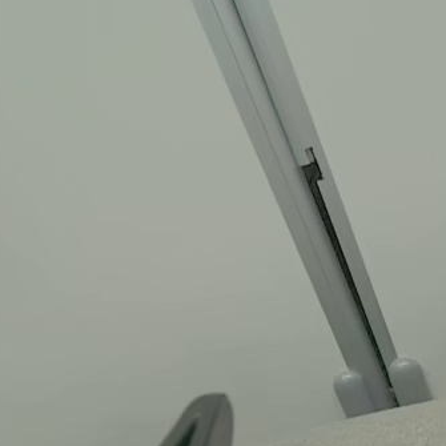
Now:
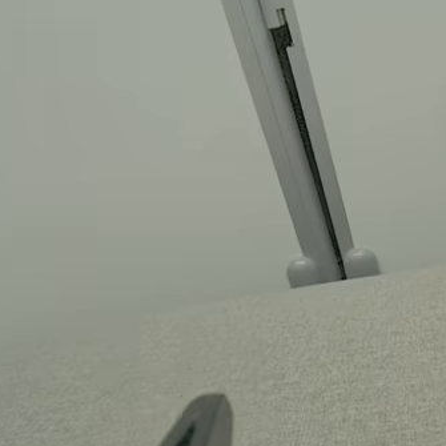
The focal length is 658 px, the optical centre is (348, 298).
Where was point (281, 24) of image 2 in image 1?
[310, 161]
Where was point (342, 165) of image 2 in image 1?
[381, 285]
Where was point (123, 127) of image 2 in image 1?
[171, 266]
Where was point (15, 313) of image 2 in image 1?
[78, 445]
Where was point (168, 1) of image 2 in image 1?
[206, 151]
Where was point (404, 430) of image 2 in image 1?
out of view
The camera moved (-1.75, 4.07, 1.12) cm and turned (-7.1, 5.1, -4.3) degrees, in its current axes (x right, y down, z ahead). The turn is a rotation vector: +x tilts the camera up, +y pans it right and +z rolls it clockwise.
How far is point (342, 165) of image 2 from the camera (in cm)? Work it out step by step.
Same point in image 1: (381, 285)
Lens distortion: small
Without the rotation = (381, 285) rotated by (7.1, -5.1, 4.3) degrees = (326, 203)
Disparity in y = 203 − 165 = 38 px
Pixels from centre = 203 − 298 = -95 px
Depth = (focal length × move down − pixels from centre × move ahead) / disparity = (658 × 4.07 − (-95) × 1.12) / 38 = (2678.06 − (-106.4)) / 38 = 2784.46 / 38 = 73.3 cm
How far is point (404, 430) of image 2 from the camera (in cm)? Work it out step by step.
Same point in image 1: out of view, so can't triangulate
Estimated depth ≈ 28.3 cm
